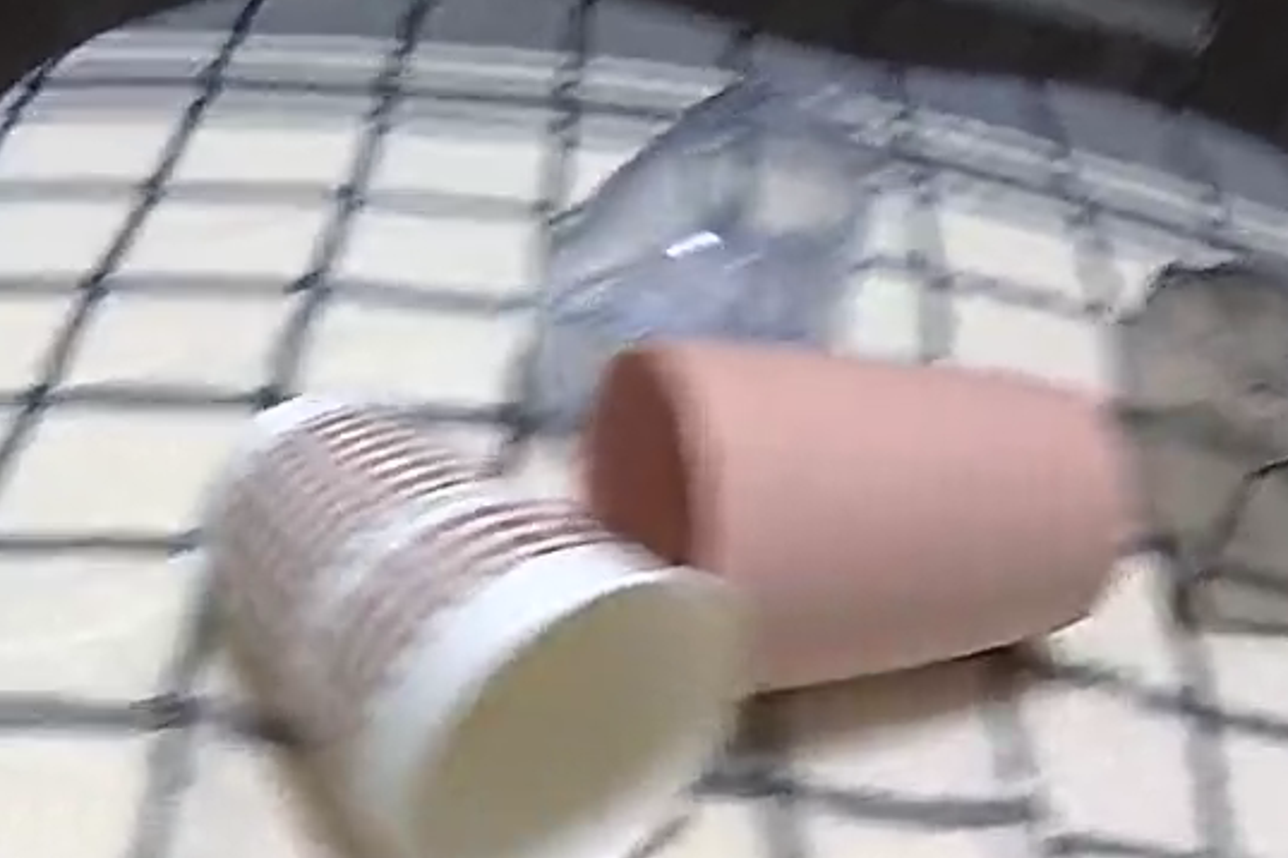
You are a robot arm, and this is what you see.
1. Tell me the actual length of the pink cup at (891, 518). I need it in millimetres. No need to be exact.
117
2. Between the pink cup at (891, 518) and the paper cup at (502, 691), which is further from where the shot was taken?
pink cup
3. Jaw opening for the pink cup at (891, 518) in millimetres? No need to be exact.
63
